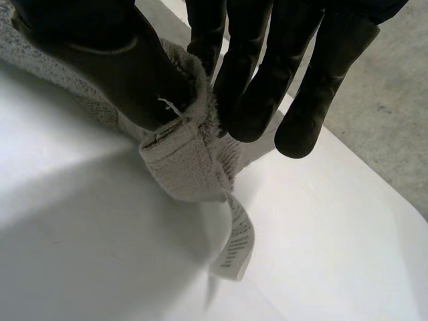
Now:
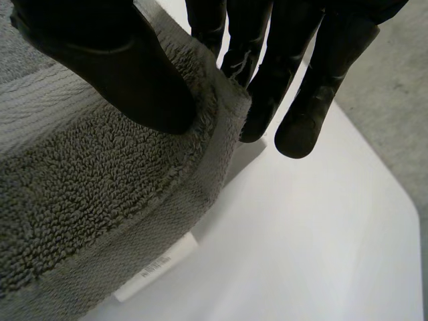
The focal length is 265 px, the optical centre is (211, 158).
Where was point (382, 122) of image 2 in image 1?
[373, 141]
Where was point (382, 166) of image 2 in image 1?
[383, 181]
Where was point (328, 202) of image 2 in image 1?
[363, 220]
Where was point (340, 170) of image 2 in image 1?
[357, 189]
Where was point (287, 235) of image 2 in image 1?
[347, 256]
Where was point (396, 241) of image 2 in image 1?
[424, 250]
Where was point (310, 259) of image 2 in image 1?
[373, 278]
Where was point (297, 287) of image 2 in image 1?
[376, 308]
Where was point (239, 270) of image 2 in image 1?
[327, 298]
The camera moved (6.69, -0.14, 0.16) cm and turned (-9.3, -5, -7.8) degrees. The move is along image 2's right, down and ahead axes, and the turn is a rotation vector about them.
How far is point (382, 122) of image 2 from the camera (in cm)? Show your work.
Same point in image 1: (373, 141)
Lens distortion: small
Without the rotation = (373, 141) rotated by (9.3, 5, 7.8) degrees = (414, 121)
Disparity in x = 414 - 382 = 32 px
Pixels from centre = 414 - 211 = 203 px
Depth = (focal length * move right - pixels from centre * move ahead) / disparity = (265 * 6.69 - 203 * 0.16) / 32 = (1772.85 - 32.48) / 32 = 1740.37 / 32 = 54.4 cm
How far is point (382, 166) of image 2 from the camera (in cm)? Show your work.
Same point in image 1: (383, 181)
Lens distortion: small
Without the rotation = (383, 181) rotated by (9.3, 5, 7.8) degrees = (414, 164)
Disparity in x = 414 - 382 = 32 px
Pixels from centre = 414 - 211 = 203 px
Depth = (focal length * move right - pixels from centre * move ahead) / disparity = (265 * 6.69 - 203 * 0.16) / 32 = (1772.85 - 32.48) / 32 = 1740.37 / 32 = 54.4 cm
